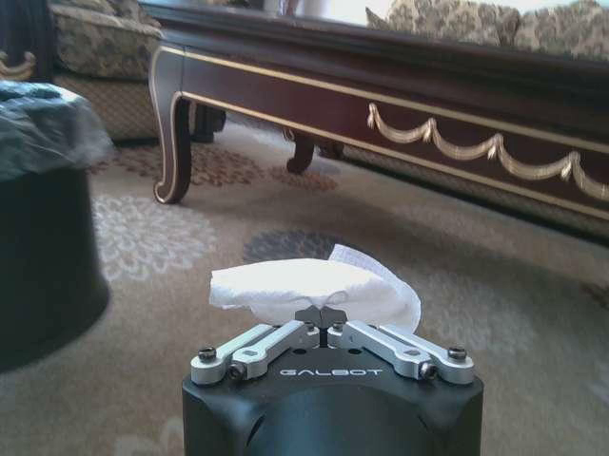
- The point at (545, 434) and the point at (565, 294): how much farther off is the second one?
- 47.2 cm.
- Of the point at (176, 353) and the point at (394, 23), which one is farther from the camera?
- I'd go with the point at (394, 23).
- Say the depth of the point at (454, 68).
- I'd say 58.9 cm.
- How far off is the point at (320, 251) from whoever took this picture?
- It's 97.6 cm away.
- If you stretched a string from the point at (545, 434) straight to the point at (531, 217), how long would it be?
- Straight line: 131.2 cm.
- Estimate the camera's range to the point at (531, 217).
- The point at (531, 217) sits about 162.8 cm away.
